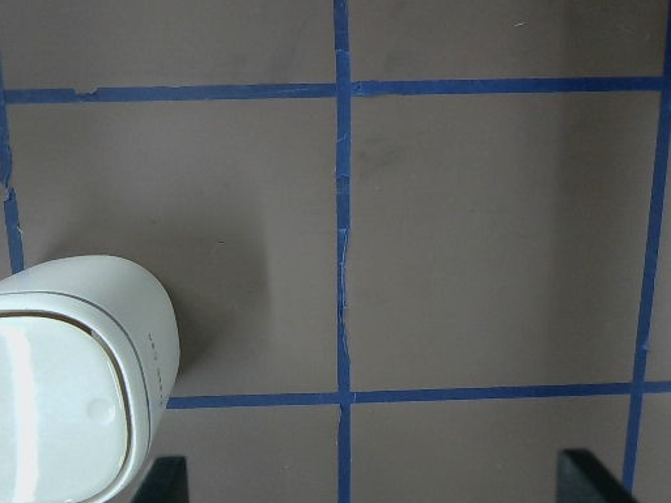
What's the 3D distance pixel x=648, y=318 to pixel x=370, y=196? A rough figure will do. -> 24cm
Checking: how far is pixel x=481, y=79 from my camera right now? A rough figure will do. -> 43cm
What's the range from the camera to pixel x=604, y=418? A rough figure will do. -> 50cm
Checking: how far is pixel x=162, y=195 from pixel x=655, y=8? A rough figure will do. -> 38cm
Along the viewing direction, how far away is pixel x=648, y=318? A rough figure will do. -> 48cm
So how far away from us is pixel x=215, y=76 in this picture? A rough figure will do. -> 42cm
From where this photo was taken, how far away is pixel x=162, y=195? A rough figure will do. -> 44cm
